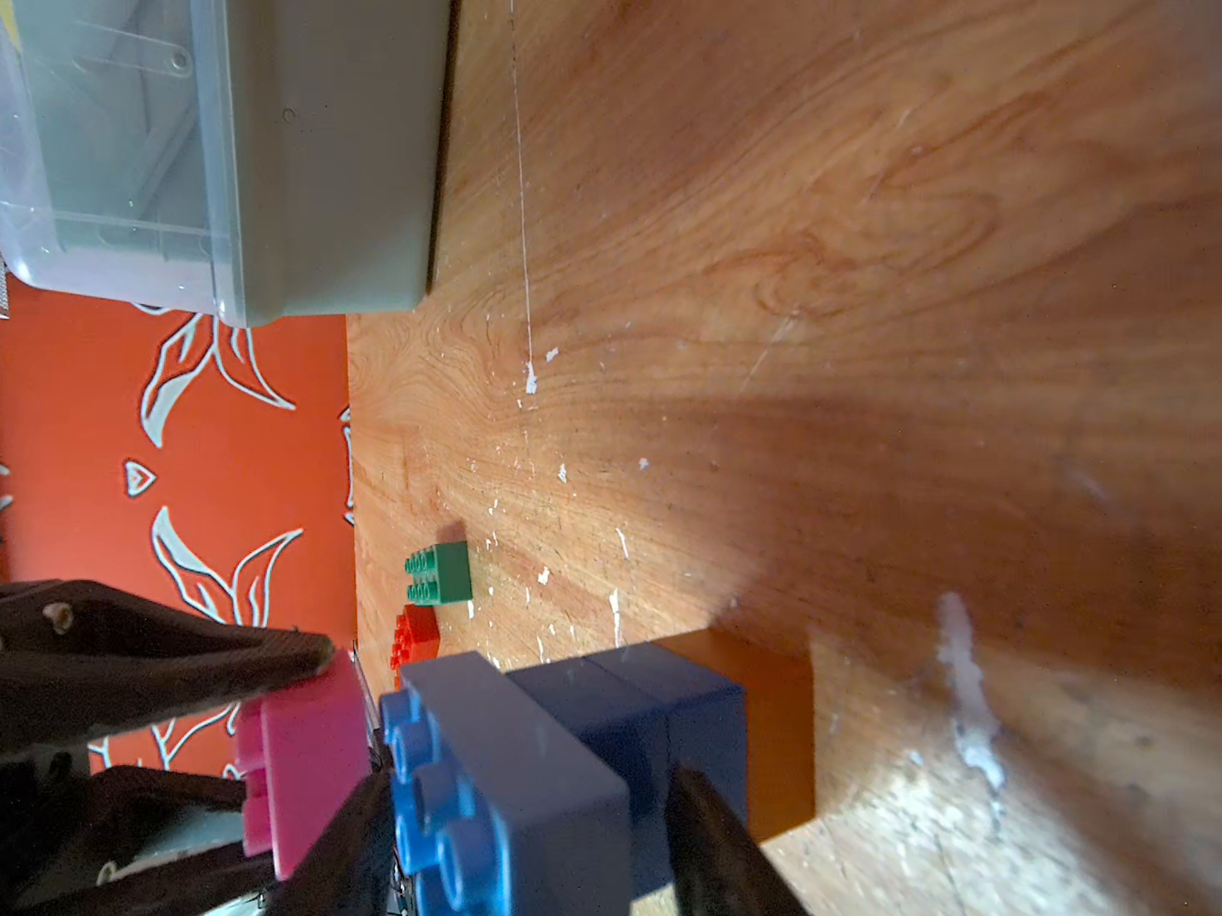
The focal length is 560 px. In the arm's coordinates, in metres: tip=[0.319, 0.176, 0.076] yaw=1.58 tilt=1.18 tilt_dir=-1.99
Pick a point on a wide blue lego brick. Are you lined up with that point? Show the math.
Wide blue lego brick: at (510, 802)
Going straight down, the gripper lands at: (745, 742)
Error right in the picture ≈ 0.016 m, ignoring height (the point only appears left of the landing spot because of the viewpoint)
Error up in the picture ≈ 0.013 m, ignoring height (the point only appears below the landing spot because of the viewpoint)
Picture right, in the arm's axes = (cos(yaw), sin(yaw)) = (cos(1.58), sin(1.58)) = (-0.009, 1.000)
Picture up, in the arm's axes = (-sin(yaw), cos(yaw)) = (-1.000, -0.009)
Move = error right * picture right + error up * picture up = 0.016 * (-0.009, 1.000) + 0.013 * (-1.000, -0.009) = (-0.013, 0.016) m
Goal = tip + move = (0.319, 0.176) + (-0.013, 0.016) = (0.306, 0.192) m
Length of the move = sqrt((-0.013)^2 + 0.016^2) = 0.021 m
Lined up (within 0.02 m)? 0.021 >= 0.02, so no
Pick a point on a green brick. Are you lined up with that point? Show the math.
Green brick: at (438, 568)
Going straight down, the gripper lands at: (745, 742)
Error right in the picture ≈ -0.222 m
Error up in the picture ≈ -0.009 m, ignoring height (the point only appears above the landing spot because of the viewpoint)
Picture right, in the arm's axes = (cos(yaw), sin(yaw)) = (cos(1.58), sin(1.58)) = (-0.009, 1.000)
Picture up, in the arm's axes = (-sin(yaw), cos(yaw)) = (-1.000, -0.009)
Move = error right * picture right + error up * picture up = -0.222 * (-0.009, 1.000) + (-0.009) * (-1.000, -0.009) = (0.011, -0.222) m
Goal = tip + move = (0.319, 0.176) + (0.011, -0.222) = (0.330, -0.046) m
Length of the move = sqrt(0.011^2 + (-0.222)^2) = 0.222 m
Lined up (within 0.02 m)? 0.222 >= 0.02, so no
